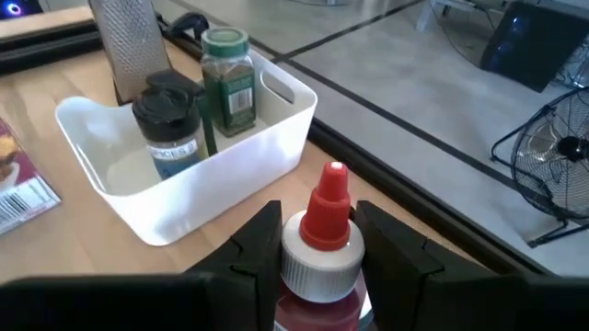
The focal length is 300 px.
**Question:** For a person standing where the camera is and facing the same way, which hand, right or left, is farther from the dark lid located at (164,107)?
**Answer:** right

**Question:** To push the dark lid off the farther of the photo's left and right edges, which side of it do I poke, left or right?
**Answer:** left

